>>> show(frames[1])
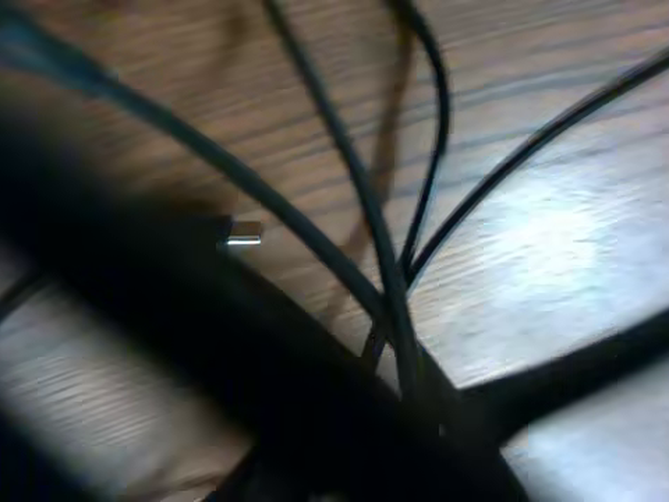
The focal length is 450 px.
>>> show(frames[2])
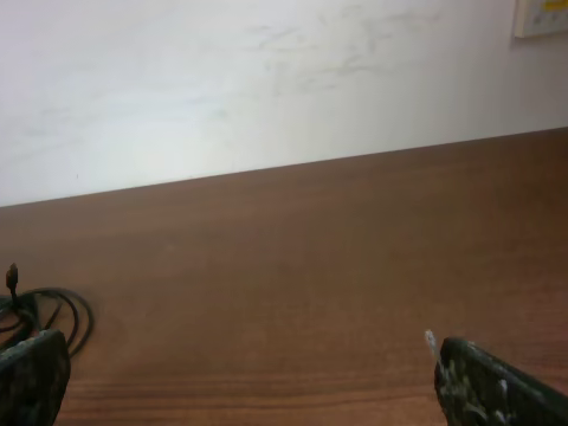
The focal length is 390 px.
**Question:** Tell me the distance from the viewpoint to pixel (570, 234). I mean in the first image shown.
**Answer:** About 14.4 centimeters

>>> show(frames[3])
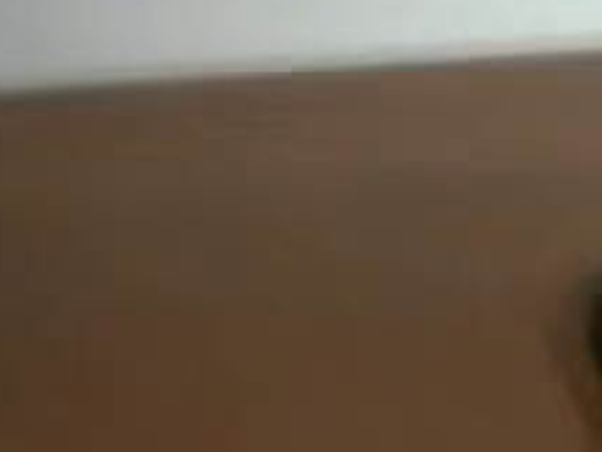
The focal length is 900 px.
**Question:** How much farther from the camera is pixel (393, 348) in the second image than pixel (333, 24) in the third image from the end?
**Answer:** 19.3 centimeters

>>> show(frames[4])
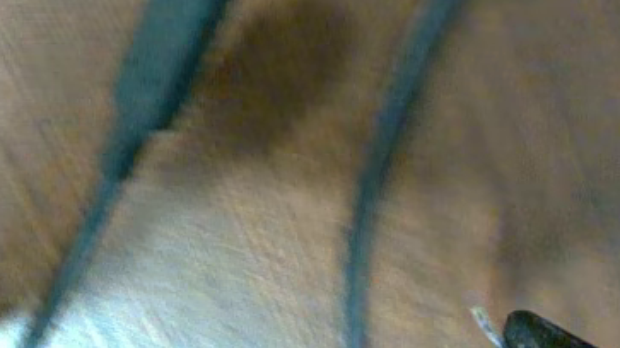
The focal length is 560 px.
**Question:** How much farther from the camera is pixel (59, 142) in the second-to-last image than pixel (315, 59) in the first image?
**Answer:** 46.3 centimeters

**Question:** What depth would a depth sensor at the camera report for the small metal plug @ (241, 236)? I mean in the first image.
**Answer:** About 11.5 centimeters

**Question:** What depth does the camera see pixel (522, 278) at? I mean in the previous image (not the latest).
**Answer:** About 41.6 centimeters

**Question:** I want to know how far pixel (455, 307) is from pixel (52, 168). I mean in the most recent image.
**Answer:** About 7.9 centimeters

